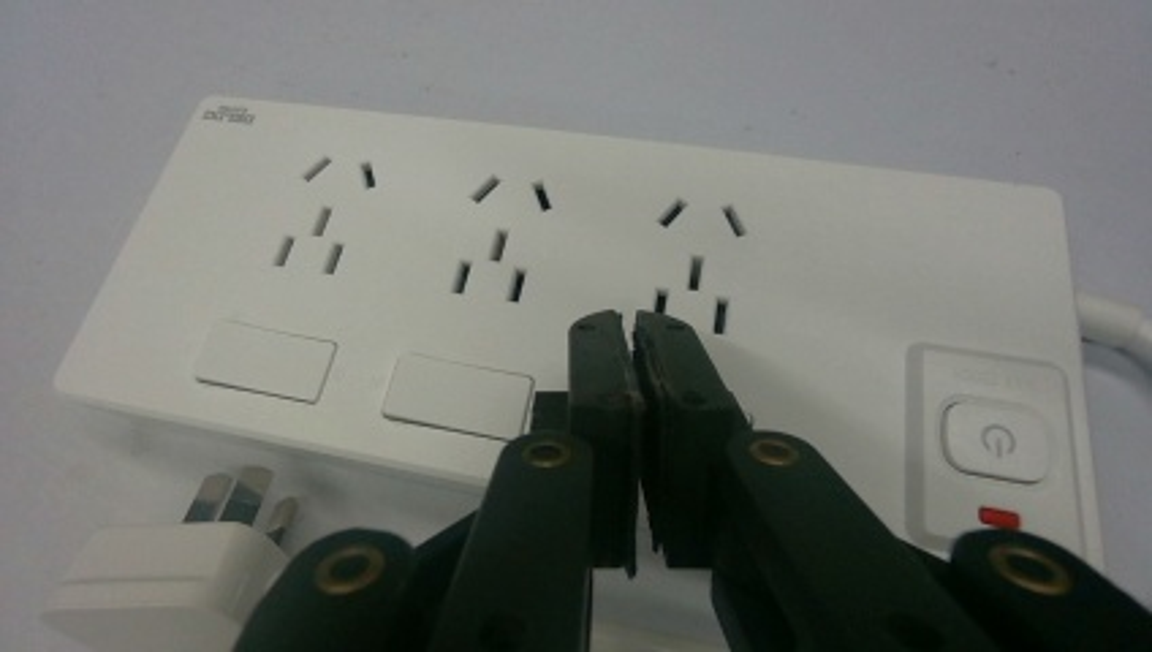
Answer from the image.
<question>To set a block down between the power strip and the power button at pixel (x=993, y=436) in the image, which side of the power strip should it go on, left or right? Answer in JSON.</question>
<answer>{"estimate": "right"}</answer>
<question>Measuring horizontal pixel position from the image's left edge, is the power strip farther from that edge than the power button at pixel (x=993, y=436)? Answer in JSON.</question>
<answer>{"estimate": "no"}</answer>
